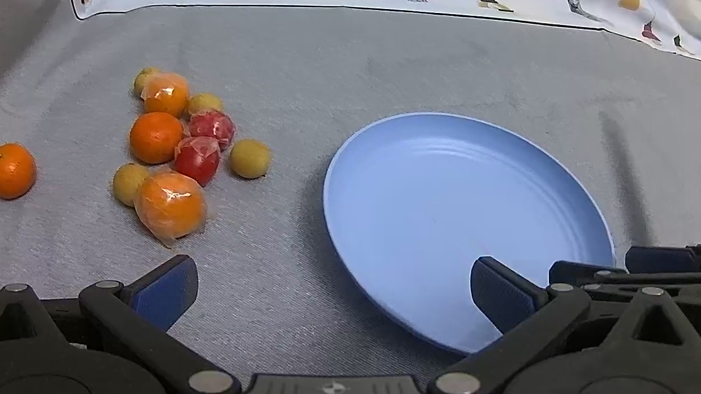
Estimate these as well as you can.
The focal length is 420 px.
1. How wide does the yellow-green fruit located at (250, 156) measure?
28 millimetres
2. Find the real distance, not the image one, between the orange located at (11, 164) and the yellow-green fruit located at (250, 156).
168 millimetres
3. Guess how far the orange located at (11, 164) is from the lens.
217 millimetres
